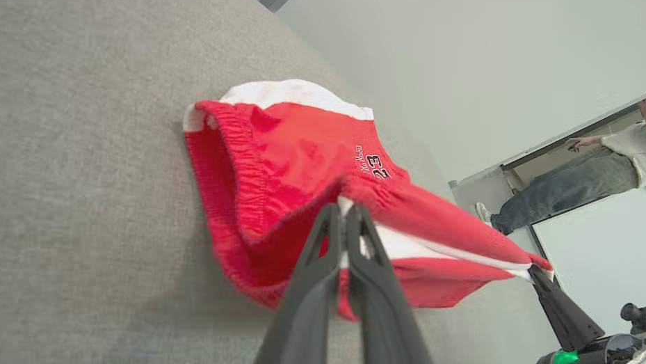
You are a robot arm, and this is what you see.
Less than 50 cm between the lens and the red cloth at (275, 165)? Yes.
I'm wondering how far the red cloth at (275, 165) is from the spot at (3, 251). Around 15.0 cm.
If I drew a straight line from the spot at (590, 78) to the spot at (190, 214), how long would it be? Around 118.0 cm.
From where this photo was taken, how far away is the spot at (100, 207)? Around 16.0 cm.
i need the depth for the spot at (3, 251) Around 12.8 cm.
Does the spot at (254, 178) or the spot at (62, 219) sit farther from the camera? The spot at (254, 178).
